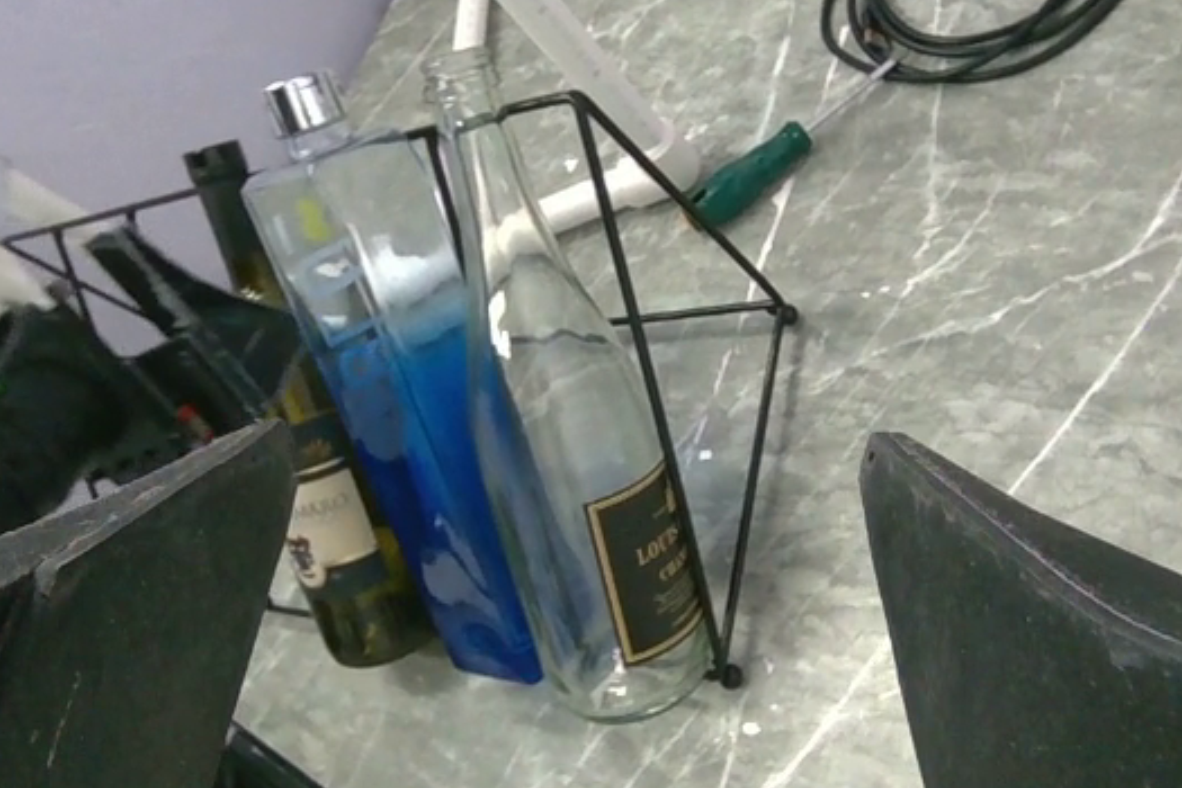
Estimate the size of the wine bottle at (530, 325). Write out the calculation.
Actual span ≈ 29.3 cm
Opposite edges: (444, 56), (654, 712)
Apparent span = √((654 - 444)² + (712 - 56)²) = 689 px
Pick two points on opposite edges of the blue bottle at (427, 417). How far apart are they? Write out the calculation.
Actual span ≈ 30.9 cm
Opposite edges: (297, 80), (529, 683)
Apparent span = √((529 - 297)² + (683 - 80)²) = 646 px
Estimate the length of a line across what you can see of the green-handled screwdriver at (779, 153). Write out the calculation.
Actual span ≈ 13.5 cm
Opposite edges: (701, 212), (883, 76)
Apparent span = √((883 - 701)² + (212 - 76)²) = 227 px
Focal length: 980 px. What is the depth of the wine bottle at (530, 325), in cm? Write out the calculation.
Depth = focal length × actual span / apparent span = 980 × 29.3 / 689 = 41.7 cm
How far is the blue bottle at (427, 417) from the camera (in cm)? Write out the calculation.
Depth = focal length × actual span / apparent span = 980 × 30.9 / 646 = 46.9 cm
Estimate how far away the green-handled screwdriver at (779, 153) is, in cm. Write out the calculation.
Depth = focal length × actual span / apparent span = 980 × 13.5 / 227 = 58.3 cm
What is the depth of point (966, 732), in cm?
10.5
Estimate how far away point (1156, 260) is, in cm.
44.7
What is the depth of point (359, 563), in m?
0.518
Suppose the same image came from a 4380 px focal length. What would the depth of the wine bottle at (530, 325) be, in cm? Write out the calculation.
Depth = focal length × actual span / apparent span = 4380 × 29.3 / 689 = 186.3 cm
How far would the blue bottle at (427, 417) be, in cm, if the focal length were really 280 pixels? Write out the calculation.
Depth = focal length × actual span / apparent span = 280 × 30.9 / 646 = 13.4 cm
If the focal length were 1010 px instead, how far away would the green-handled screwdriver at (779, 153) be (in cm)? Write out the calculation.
Depth = focal length × actual span / apparent span = 1010 × 13.5 / 227 = 60.1 cm
